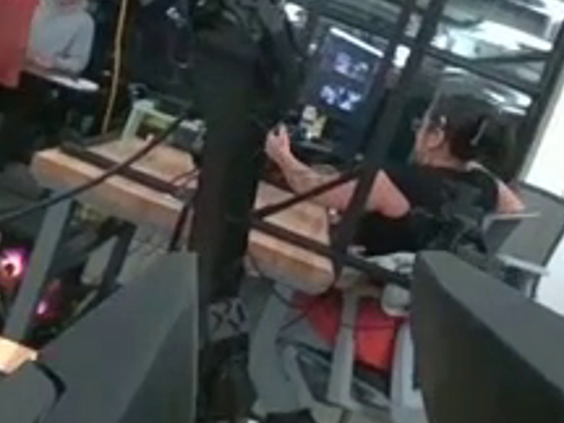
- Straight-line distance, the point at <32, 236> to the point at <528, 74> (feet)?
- 9.2 ft
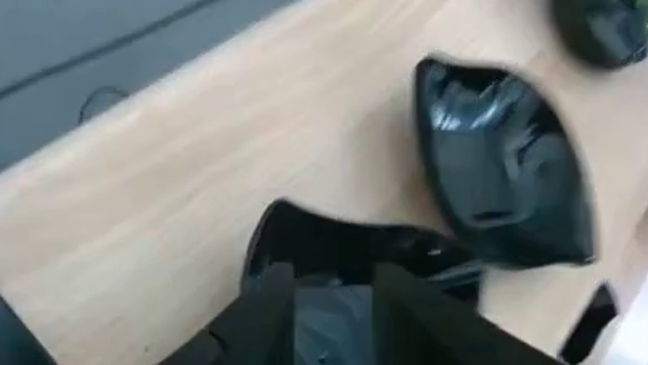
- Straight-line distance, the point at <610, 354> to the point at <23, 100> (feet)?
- 3.7 ft
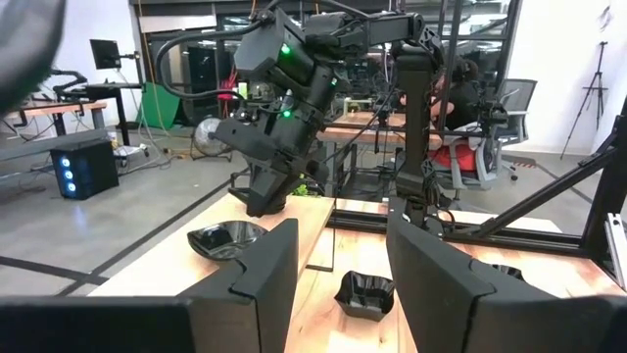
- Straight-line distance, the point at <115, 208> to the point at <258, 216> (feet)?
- 9.5 ft
